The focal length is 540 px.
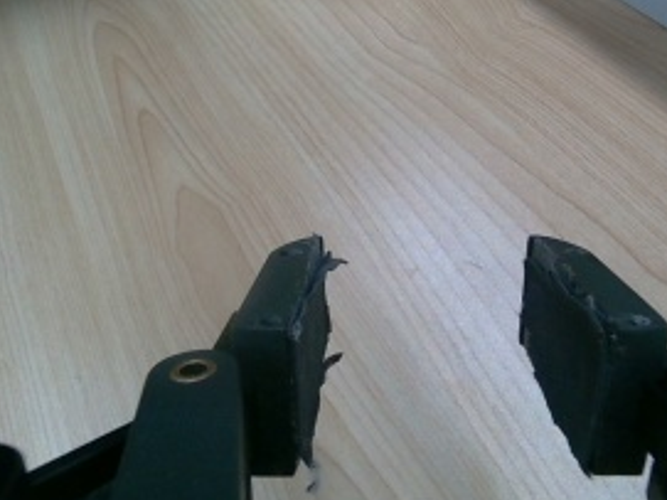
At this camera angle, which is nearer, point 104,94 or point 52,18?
point 104,94

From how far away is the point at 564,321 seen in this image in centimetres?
8.1

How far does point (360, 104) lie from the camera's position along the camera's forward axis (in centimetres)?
24.2

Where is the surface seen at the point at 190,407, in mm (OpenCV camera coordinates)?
(-17, 18, 64)

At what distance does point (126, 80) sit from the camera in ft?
0.941

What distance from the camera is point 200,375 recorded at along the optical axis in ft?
0.233

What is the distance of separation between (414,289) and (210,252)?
0.275ft

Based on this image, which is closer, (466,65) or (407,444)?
(407,444)

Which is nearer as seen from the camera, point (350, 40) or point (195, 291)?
point (195, 291)

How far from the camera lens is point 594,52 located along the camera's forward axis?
9.01 inches

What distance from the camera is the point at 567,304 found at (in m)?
0.080

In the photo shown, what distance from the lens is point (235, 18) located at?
295 mm

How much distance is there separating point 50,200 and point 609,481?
24.8 cm

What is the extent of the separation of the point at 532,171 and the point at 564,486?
0.115 m

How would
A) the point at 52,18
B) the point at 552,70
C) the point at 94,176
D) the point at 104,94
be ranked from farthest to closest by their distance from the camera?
1. the point at 52,18
2. the point at 104,94
3. the point at 94,176
4. the point at 552,70

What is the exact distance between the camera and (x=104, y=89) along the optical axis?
0.286 m

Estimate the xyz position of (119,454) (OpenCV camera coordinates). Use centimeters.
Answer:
(-2.6, 2.5, 6.8)

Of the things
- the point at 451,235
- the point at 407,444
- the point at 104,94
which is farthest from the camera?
the point at 104,94

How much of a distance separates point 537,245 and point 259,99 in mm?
192

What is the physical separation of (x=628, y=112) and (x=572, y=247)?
0.152 meters

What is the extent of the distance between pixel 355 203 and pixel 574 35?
13.1 centimetres

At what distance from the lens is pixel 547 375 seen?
0.291 feet

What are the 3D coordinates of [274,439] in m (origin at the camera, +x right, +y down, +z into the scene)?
(-0.008, 0.026, 0.075)
